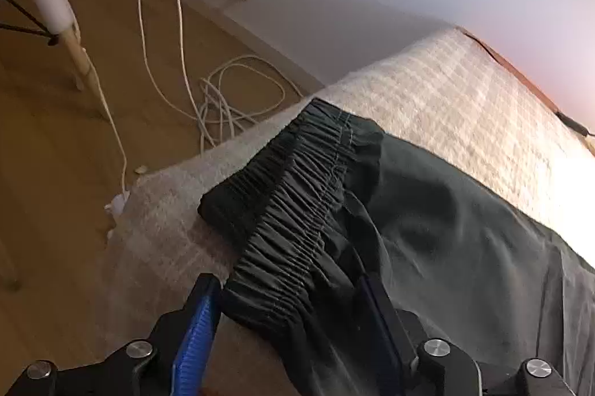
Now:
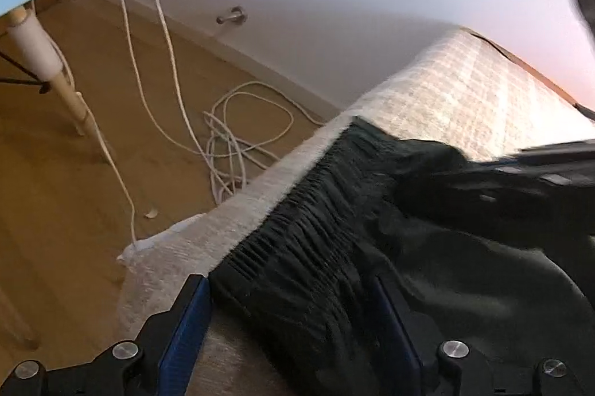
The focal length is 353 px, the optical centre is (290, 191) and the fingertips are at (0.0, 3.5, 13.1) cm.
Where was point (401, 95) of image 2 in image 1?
[384, 78]
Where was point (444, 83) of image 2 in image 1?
[427, 73]
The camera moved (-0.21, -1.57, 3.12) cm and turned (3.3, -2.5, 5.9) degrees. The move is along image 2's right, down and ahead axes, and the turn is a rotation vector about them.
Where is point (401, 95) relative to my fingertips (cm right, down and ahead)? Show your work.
Match in image 1: (384, 78)
Lens distortion: too large to triangulate
Estimated depth ≈ 25.4 cm
Right of the camera ≈ 8.5 cm
Down from the camera ≈ -7.3 cm
Offset = (right, down, depth) − fingertips = (8.5, -7.3, 25.4) − (0.0, 3.5, 13.1) = (8.5, -10.8, 12.3) cm
If I closed now, would that point be between the fingertips? no
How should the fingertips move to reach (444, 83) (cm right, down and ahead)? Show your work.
Match in image 1: (427, 73)
Lens distortion: too large to triangulate
Estimated depth ≈ 28.9 cm
Right of the camera ≈ 14.1 cm
Down from the camera ≈ -9.8 cm
Offset = (right, down, depth) − fingertips = (14.1, -9.8, 28.9) − (0.0, 3.5, 13.1) = (14.1, -13.3, 15.8) cm
If I closed now, would that point be between the fingertips? no
